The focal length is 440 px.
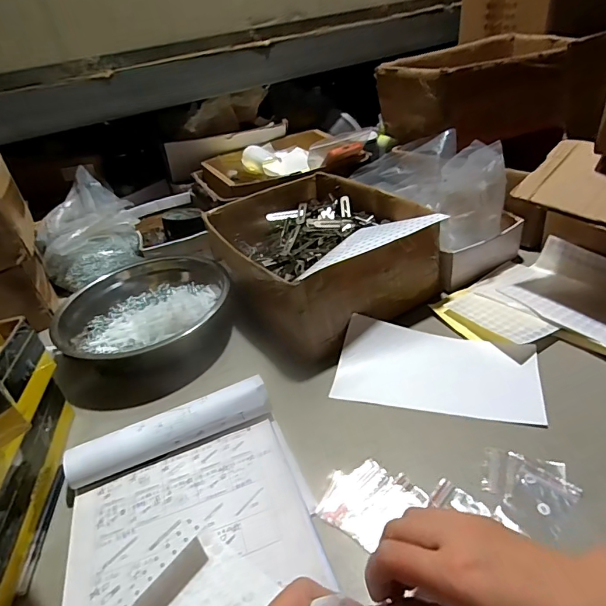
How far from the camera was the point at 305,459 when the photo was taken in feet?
1.478

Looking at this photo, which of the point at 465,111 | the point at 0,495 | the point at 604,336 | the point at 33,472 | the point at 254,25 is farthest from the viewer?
the point at 254,25

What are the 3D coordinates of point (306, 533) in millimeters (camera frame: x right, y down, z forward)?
(3, 202, 383)

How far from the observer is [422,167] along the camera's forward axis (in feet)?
2.531

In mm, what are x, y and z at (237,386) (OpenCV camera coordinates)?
(-74, 93, 488)

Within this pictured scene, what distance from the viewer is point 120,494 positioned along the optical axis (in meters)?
0.432

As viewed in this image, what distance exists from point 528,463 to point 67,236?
0.790 meters

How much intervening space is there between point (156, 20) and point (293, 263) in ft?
1.770

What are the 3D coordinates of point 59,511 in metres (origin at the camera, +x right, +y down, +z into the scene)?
(-0.248, 0.212, 0.445)

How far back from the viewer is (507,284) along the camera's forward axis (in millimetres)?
625

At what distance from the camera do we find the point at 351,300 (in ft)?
1.862

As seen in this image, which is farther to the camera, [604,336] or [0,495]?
[604,336]

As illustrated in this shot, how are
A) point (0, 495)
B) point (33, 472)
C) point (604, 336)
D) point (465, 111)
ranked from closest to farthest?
1. point (0, 495)
2. point (33, 472)
3. point (604, 336)
4. point (465, 111)

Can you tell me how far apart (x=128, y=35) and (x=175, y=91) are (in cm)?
12.0

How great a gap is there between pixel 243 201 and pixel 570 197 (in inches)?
19.07

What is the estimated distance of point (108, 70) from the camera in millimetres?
788

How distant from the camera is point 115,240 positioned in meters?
0.800

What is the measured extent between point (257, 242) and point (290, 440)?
1.357ft

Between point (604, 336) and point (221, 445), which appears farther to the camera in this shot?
point (604, 336)

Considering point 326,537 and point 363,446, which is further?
point 363,446

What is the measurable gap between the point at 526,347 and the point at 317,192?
456 millimetres

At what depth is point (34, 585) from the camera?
1.250 ft

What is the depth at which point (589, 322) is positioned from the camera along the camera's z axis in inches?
20.95
